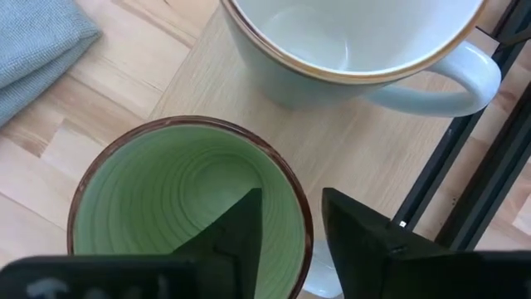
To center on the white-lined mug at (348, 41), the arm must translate right.
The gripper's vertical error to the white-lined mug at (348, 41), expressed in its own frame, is 0.061 metres up.
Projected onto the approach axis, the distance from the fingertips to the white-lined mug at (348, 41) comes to 0.117 metres.
